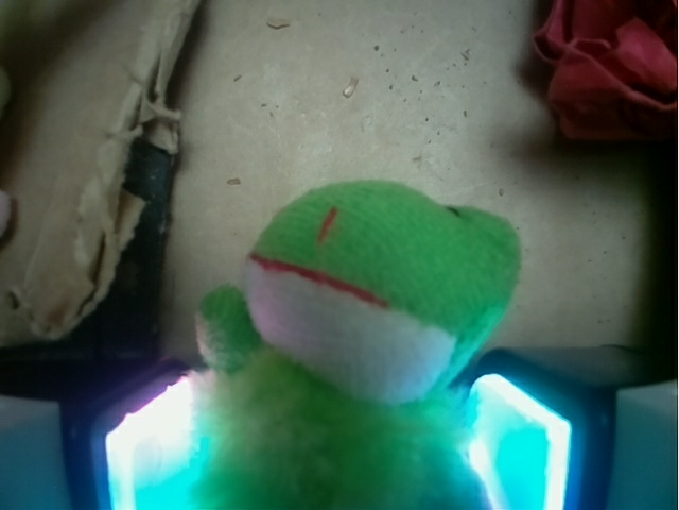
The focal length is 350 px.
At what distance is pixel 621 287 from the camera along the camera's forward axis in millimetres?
72

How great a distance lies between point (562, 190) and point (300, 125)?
0.06 m

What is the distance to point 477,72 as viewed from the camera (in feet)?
0.23

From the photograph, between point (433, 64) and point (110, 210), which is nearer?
point (110, 210)

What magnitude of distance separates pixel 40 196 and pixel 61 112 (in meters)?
0.02

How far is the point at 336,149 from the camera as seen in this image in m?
0.07

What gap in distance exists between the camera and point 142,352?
0.07 m

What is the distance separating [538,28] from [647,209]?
47mm

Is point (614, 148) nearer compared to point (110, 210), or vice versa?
point (110, 210)

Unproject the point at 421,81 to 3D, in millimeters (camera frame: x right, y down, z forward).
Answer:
(21, -37, 71)

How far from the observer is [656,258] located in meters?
0.07

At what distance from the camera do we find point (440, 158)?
0.234 ft

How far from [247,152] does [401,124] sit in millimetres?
32

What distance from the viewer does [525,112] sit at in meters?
0.07

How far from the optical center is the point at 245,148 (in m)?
0.07

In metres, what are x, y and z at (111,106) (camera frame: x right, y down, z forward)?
(-0.042, -0.030, 0.066)

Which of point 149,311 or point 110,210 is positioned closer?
point 110,210

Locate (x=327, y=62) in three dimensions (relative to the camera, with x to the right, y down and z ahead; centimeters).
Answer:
(0.1, -4.0, 7.0)

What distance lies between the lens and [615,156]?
7.2 cm

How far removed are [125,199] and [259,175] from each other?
26 millimetres
